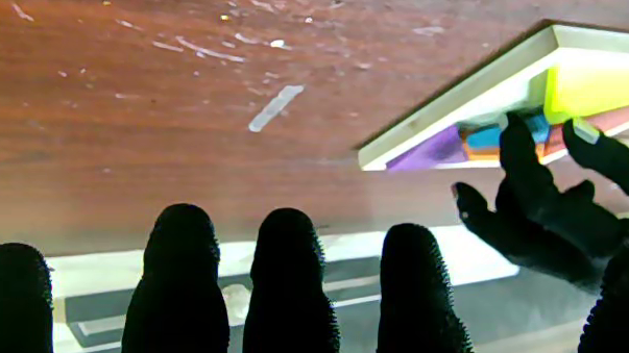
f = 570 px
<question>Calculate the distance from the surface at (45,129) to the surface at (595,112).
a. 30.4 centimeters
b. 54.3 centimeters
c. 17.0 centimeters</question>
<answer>a.</answer>
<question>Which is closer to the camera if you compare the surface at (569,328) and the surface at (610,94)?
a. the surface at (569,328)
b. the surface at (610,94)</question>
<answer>b.</answer>
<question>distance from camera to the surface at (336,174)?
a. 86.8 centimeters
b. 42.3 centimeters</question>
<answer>b.</answer>
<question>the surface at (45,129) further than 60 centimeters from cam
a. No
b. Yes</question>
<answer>a.</answer>
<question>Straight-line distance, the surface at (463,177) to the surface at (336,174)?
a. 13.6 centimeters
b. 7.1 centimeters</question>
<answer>a.</answer>
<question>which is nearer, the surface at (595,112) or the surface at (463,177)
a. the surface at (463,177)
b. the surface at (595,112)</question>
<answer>b.</answer>
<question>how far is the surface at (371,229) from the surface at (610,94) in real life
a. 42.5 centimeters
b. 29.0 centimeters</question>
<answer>a.</answer>
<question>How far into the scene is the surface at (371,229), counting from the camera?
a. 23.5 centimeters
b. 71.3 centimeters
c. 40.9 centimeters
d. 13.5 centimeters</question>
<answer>b.</answer>
